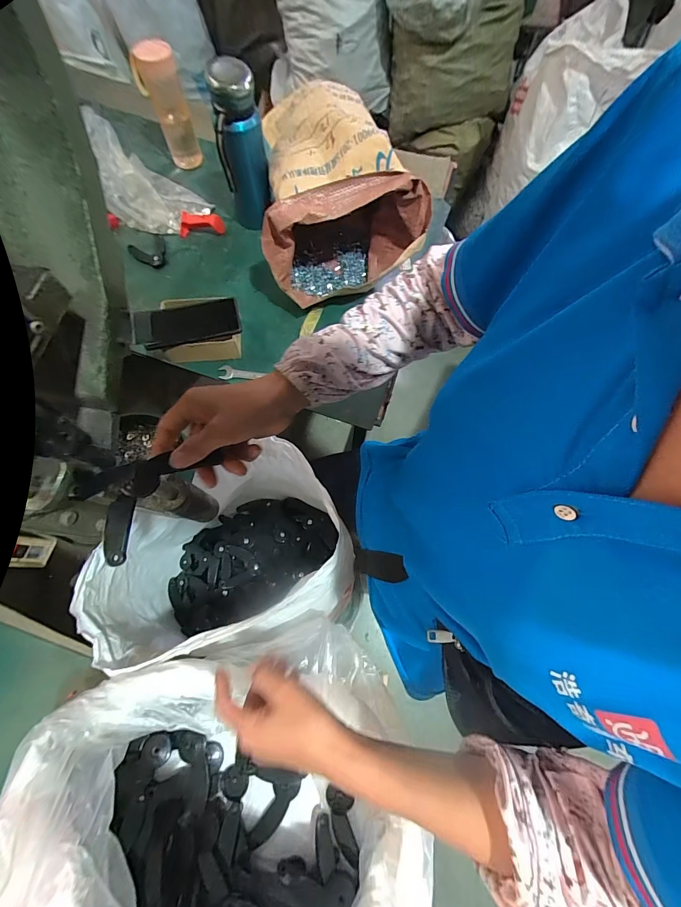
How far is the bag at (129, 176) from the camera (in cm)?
61.6
